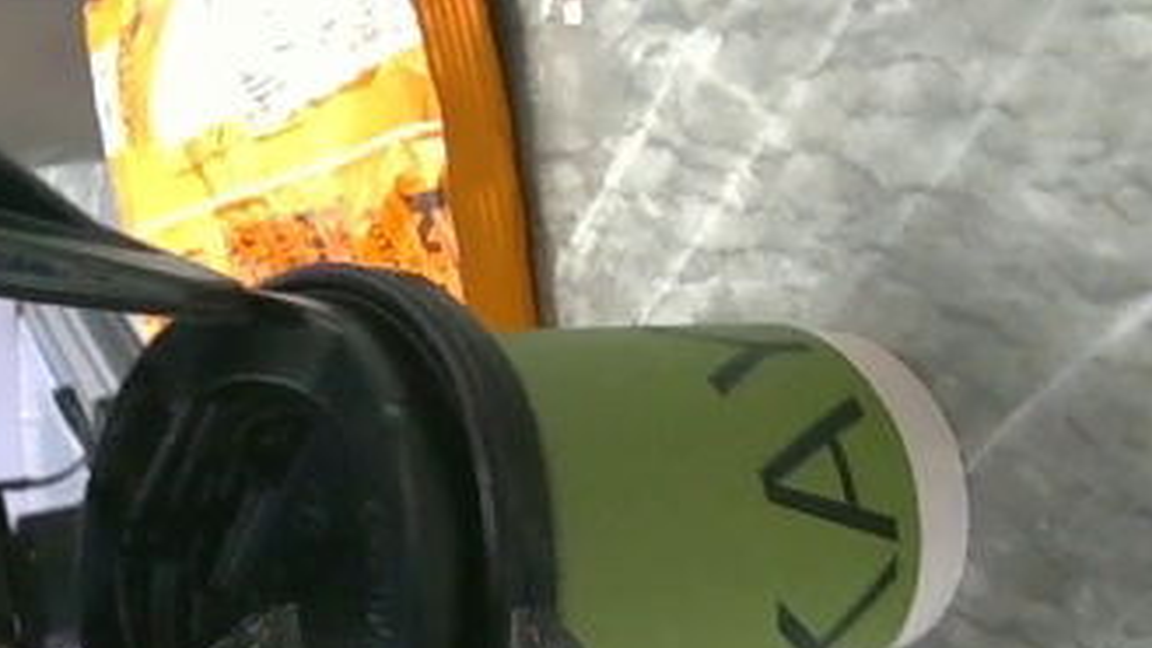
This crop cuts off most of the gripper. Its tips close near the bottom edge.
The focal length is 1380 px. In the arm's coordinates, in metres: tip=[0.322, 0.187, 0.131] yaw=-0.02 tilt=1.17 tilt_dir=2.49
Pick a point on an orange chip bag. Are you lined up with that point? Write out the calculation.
Orange chip bag: pixel (299, 85)
Where the gripper would land, going straight down: (1134, 480)
Offset right in the picture: about -0.235 m
Offset up in the picture: about 0.050 m
Picture right, in the arm's axes = (cos(yaw), sin(yaw)) = (cos(-0.02), sin(-0.02)) = (1.000, -0.020)
Picture up, in the arm's axes = (-sin(yaw), cos(yaw)) = (0.020, 1.000)
Move = offset right * picture right + offset up * picture up = -0.235 * (1.000, -0.020) + 0.050 * (0.020, 1.000) = (-0.234, 0.055) m
Target = tip + move = (0.322, 0.187) + (-0.234, 0.055) = (0.088, 0.242) m
Distance to move = sqrt((-0.234)^2 + 0.055^2) = 0.240 m
Lined up (within 0.02 m)? 0.240 >= 0.02, so no
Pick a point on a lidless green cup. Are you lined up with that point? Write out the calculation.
Lidless green cup: pixel (758, 481)
Where the gripper would land, going straight down: (1134, 480)
Offset right in the picture: about -0.018 m
Offset up in the picture: about 0.003 m
Picture right, in the arm's axes = (cos(yaw), sin(yaw)) = (cos(-0.02), sin(-0.02)) = (1.000, -0.020)
Picture up, in the arm's axes = (-sin(yaw), cos(yaw)) = (0.020, 1.000)
Move = offset right * picture right + offset up * picture up = -0.018 * (1.000, -0.020) + 0.003 * (0.020, 1.000) = (-0.018, 0.003) m
Target = tip + move = (0.322, 0.187) + (-0.018, 0.003) = (0.304, 0.190) m
Distance to move = sqrt((-0.018)^2 + 0.003^2) = 0.018 m
Lined up (within 0.02 m)? 0.018 < 0.02, so yes
